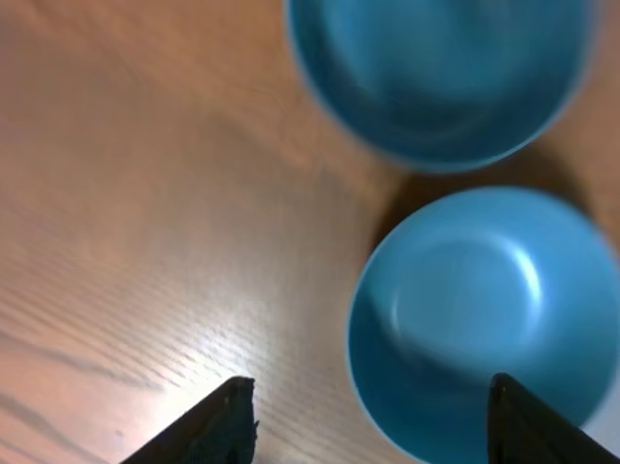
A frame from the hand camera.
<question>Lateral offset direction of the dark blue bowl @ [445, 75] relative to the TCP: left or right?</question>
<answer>Right</answer>
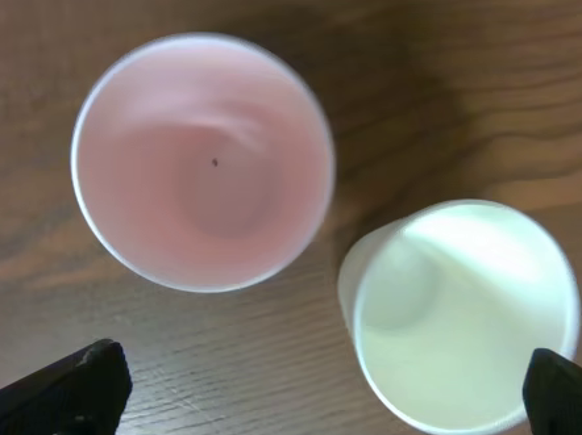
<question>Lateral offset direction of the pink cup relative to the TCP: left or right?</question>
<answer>Left</answer>
